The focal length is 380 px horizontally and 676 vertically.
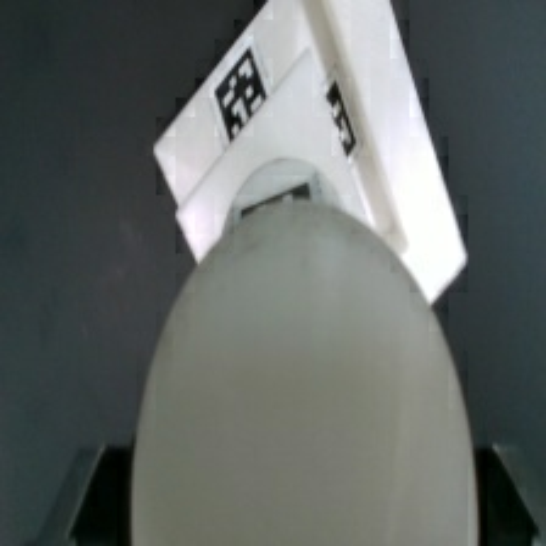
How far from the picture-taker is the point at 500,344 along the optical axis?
22.2 cm

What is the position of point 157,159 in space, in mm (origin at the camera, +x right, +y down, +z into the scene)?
(-61, -31, 197)

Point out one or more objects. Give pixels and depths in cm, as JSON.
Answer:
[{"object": "bulb", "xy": [293, 366], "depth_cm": 6.8}]

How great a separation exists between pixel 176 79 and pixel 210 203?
0.226 feet

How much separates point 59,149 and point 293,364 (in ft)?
0.57

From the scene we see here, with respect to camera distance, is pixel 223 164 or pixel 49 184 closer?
pixel 223 164

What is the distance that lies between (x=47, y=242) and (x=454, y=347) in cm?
22.4

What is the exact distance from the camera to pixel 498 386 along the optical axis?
22.6 cm

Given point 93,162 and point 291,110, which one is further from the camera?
point 93,162

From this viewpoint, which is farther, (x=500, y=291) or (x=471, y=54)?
(x=500, y=291)

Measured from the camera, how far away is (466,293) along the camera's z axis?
8.50 inches

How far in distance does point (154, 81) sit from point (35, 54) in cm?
5.7

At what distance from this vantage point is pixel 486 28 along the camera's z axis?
193mm

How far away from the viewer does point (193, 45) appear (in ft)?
0.62

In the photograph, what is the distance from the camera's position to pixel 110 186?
19.9cm

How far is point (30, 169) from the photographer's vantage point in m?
0.20

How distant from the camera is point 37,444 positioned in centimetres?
22.0

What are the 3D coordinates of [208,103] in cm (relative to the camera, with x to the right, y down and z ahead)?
(-3.3, -4.4, 18.4)
